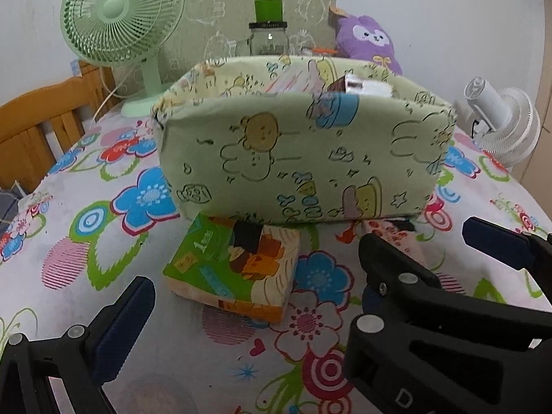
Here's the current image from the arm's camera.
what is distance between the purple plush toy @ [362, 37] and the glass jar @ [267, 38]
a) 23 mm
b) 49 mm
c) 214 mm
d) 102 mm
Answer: c
